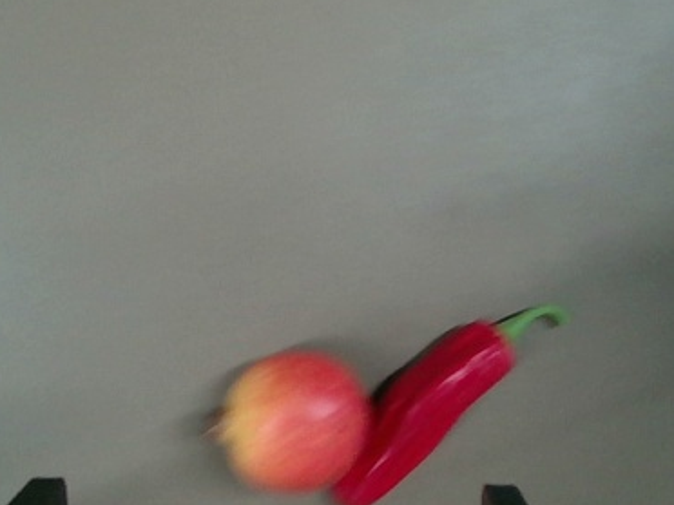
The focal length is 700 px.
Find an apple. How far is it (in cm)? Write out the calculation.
Position in the image: (290, 428)
Edges: (265, 490), (323, 353)
Span in pixels = √((323 − 265)² + (490 − 353)²) = 149 px
Actual span ≈ 7.7 cm
Distance from the camera = focal length × actual span / span in pixels = 700 × 7.7 / 149 = 36.2 cm
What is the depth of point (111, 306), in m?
0.406
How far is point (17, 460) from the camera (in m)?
0.402
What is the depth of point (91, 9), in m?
0.401
